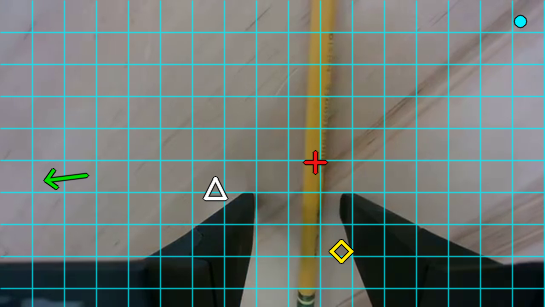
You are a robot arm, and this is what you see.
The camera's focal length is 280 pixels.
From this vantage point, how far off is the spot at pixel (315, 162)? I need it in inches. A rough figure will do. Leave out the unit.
4
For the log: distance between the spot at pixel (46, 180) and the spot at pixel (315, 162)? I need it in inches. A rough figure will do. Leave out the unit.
4
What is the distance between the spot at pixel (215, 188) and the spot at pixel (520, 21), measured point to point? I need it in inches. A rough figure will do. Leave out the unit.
4
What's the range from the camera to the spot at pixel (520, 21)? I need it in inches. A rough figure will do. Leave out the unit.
3
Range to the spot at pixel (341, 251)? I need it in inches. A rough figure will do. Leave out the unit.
4
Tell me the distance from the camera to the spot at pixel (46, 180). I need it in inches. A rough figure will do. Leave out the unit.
4
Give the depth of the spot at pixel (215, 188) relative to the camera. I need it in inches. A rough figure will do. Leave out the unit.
4
